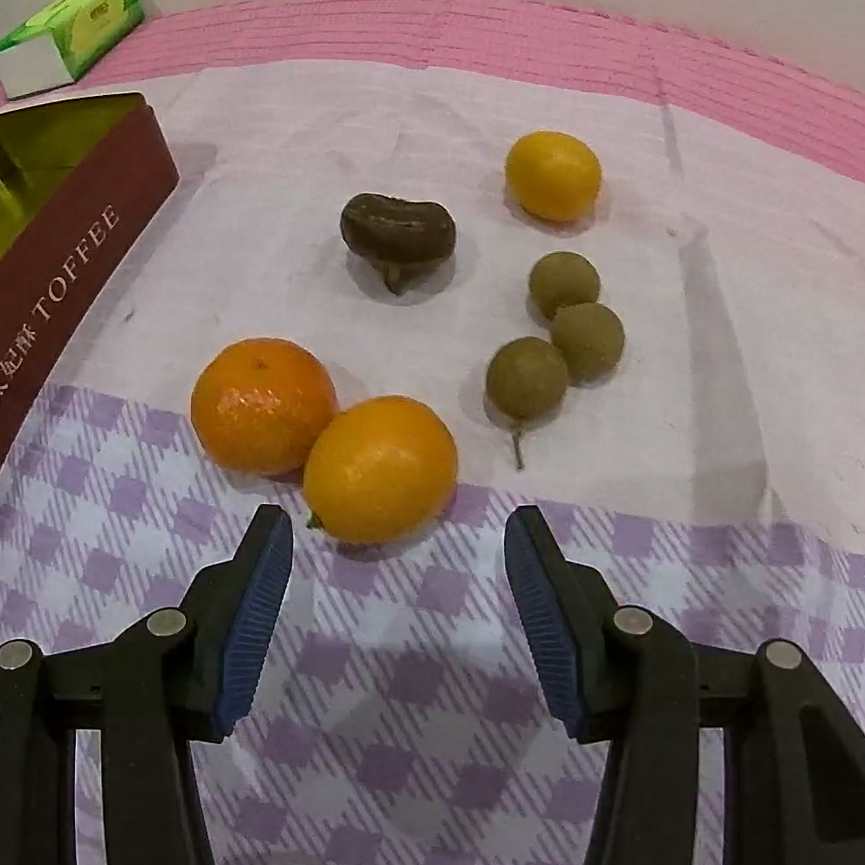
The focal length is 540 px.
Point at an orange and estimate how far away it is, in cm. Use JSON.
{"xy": [262, 400], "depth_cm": 13.7}
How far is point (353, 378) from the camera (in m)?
0.176
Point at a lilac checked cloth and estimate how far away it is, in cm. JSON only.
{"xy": [398, 774], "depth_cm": 11.3}
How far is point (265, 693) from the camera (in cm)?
12.5
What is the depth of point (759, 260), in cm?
19.3
